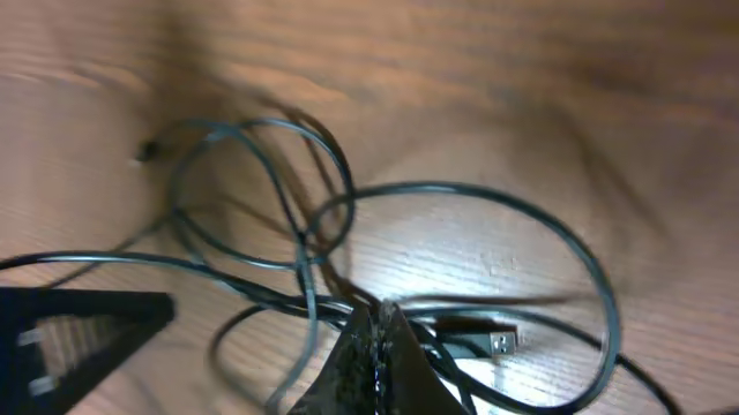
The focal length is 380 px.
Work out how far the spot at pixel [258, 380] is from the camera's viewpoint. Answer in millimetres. I'd say 255 mm.
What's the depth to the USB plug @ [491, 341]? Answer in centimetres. It's 19.5 cm away.
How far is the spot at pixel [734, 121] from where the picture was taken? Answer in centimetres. About 15.6 cm.
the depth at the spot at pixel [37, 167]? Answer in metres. The camera is 0.339 m from the spot at pixel [37, 167].
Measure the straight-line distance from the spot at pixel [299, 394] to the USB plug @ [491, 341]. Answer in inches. Just about 5.1 in.
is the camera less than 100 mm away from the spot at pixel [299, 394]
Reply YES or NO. NO
